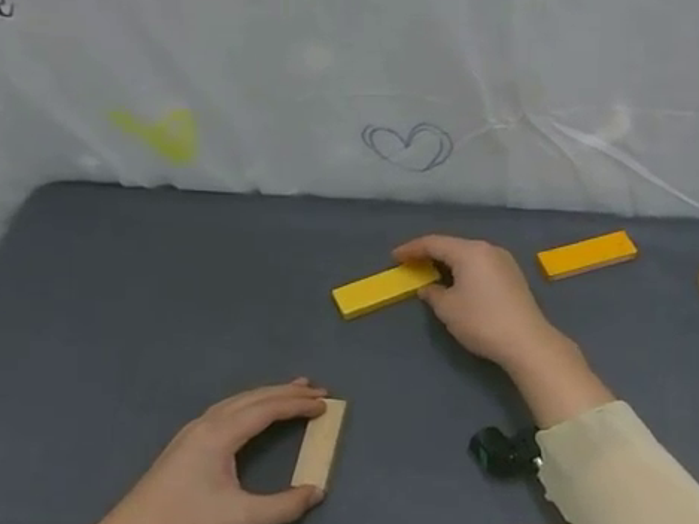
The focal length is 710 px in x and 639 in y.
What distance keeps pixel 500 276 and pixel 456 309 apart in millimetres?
44

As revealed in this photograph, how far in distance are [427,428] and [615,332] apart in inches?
7.16

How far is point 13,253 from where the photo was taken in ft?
2.30

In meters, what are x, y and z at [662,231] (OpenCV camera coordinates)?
(0.290, -0.031, 0.620)

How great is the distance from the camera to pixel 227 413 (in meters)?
0.52

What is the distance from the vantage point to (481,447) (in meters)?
0.50

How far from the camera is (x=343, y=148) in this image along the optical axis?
0.64 metres

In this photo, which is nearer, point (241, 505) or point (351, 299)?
point (241, 505)

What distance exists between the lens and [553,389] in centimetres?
47.0

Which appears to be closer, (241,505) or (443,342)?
(241,505)

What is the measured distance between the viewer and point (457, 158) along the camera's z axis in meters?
0.61

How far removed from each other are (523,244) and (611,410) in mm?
234

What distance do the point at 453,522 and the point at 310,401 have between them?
14.3 cm

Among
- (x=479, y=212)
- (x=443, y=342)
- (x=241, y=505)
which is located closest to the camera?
(x=241, y=505)

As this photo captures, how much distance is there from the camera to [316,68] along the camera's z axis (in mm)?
539

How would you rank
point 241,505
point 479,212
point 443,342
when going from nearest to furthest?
1. point 241,505
2. point 443,342
3. point 479,212

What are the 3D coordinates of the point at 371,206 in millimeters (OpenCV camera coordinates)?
(23, -61, 700)

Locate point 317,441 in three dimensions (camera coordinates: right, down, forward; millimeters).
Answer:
(-23, 149, 538)

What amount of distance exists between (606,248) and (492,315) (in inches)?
6.48

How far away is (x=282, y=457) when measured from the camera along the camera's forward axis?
0.53 meters

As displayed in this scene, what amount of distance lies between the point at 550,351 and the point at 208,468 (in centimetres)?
24.5

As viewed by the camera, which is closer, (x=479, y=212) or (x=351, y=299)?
(x=351, y=299)

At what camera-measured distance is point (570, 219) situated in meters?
0.65
